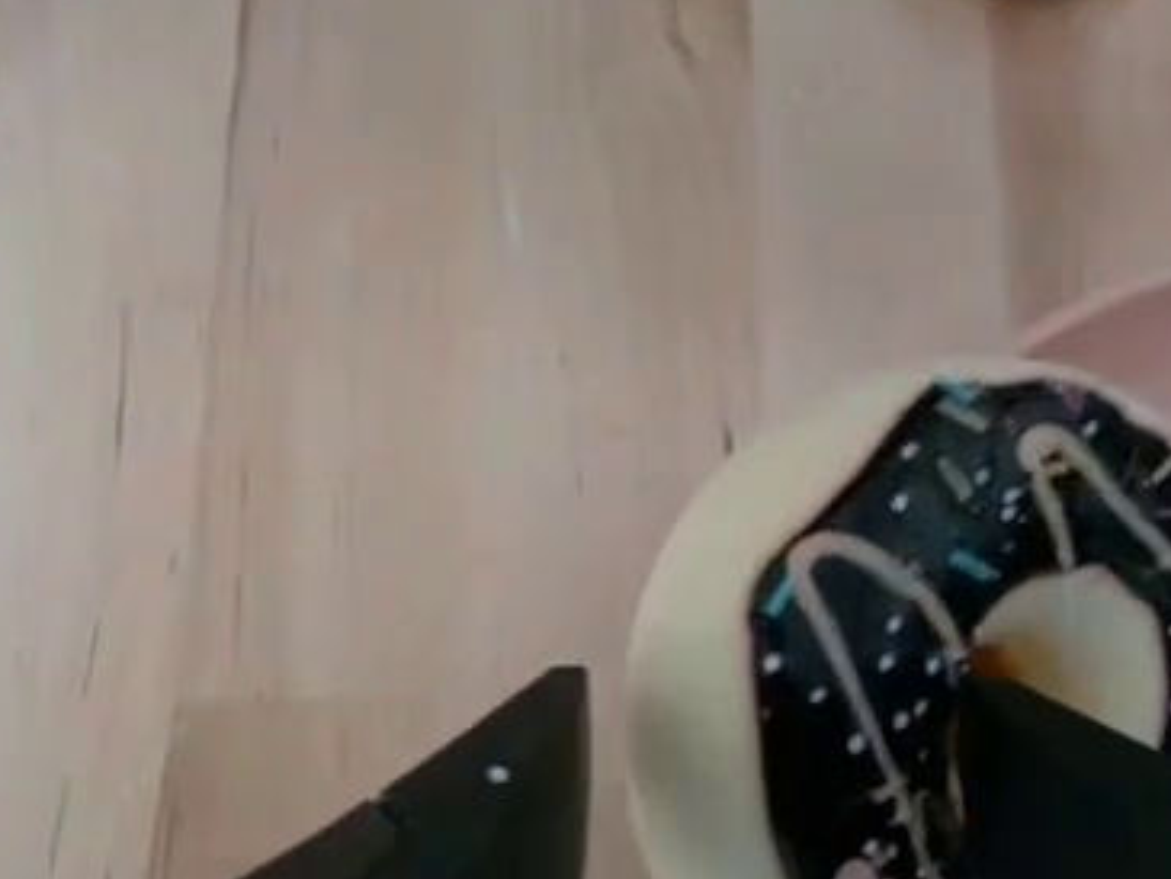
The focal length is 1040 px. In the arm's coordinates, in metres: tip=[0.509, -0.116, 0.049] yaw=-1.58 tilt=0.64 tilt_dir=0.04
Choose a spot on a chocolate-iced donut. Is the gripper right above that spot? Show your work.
Chocolate-iced donut: at (915, 713)
Going straight down, the gripper lands at: (781, 727)
Offset right in the picture ~ 0.013 m
Offset up in the picture ~ 0.000 m
Picture right, in the arm's axes = (cos(yaw), sin(yaw)) = (cos(-1.58), sin(-1.58)) = (-0.009, -1.000)
Picture up, in the arm's axes = (-sin(yaw), cos(yaw)) = (1.000, -0.009)
Move = offset right * picture right + offset up * picture up = 0.013 * (-0.009, -1.000) + 0.000 * (1.000, -0.009) = (0.000, -0.013) m
New position = tip + move = (0.509, -0.116) + (0.000, -0.013) = (0.509, -0.129) m
Distance to move = sqrt(0.000**2 + (-0.013)**2) = 0.013 m
Lined up (within 0.02 m)? 0.013 < 0.02, so yes
